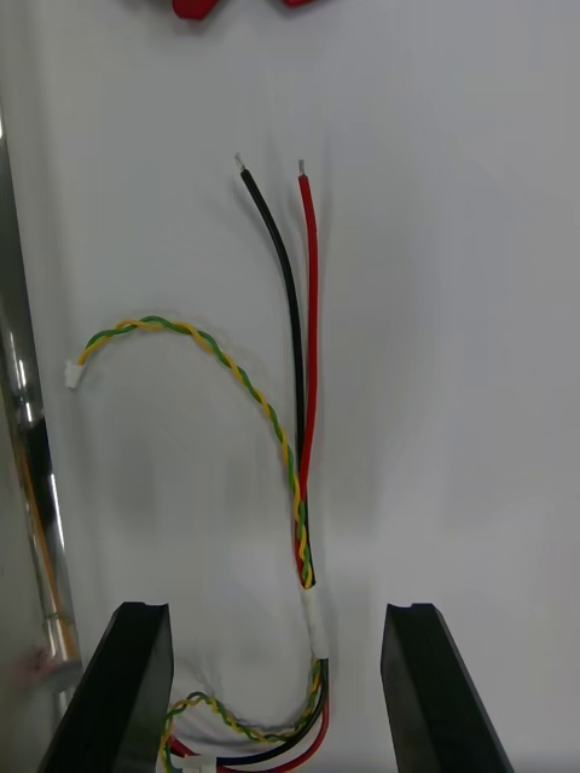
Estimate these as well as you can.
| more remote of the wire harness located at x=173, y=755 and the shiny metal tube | The wire harness |
